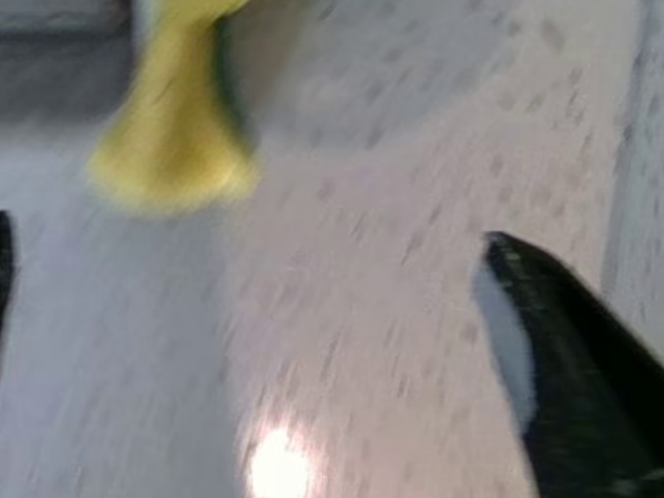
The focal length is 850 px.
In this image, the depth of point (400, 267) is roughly 8.0 inches.
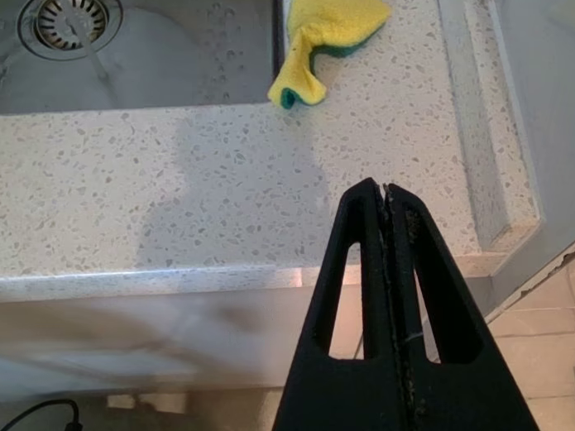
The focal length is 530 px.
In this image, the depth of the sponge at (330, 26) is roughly 13.0 inches.
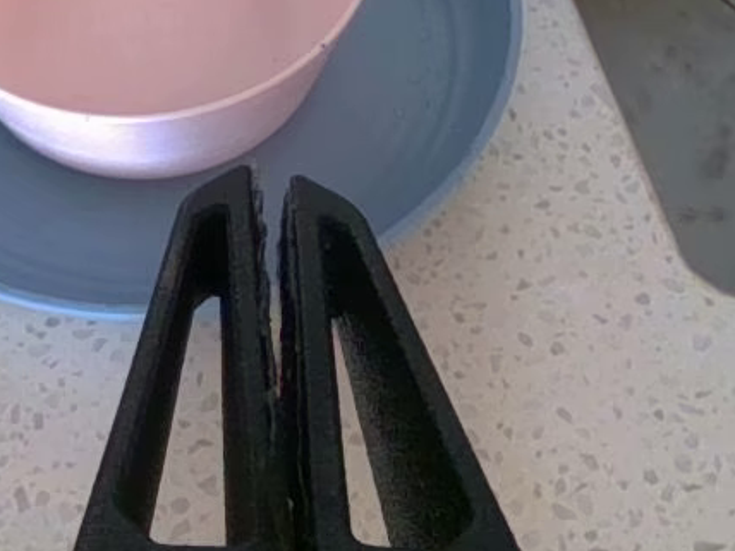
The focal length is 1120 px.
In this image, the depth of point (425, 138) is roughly 11.1 inches.
